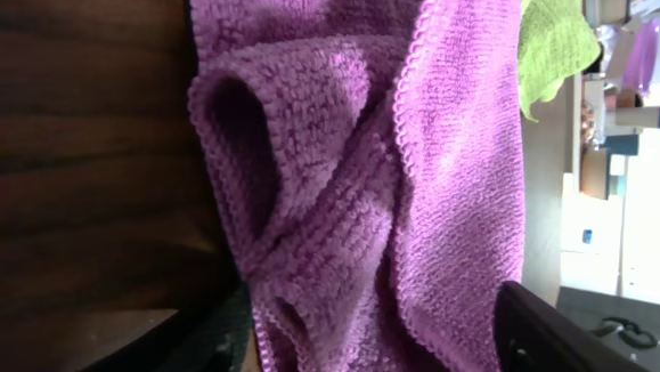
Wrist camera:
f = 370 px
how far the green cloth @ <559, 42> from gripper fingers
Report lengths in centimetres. Roughly 36.7 cm
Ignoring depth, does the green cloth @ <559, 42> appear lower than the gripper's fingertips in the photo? No
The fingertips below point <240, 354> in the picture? No
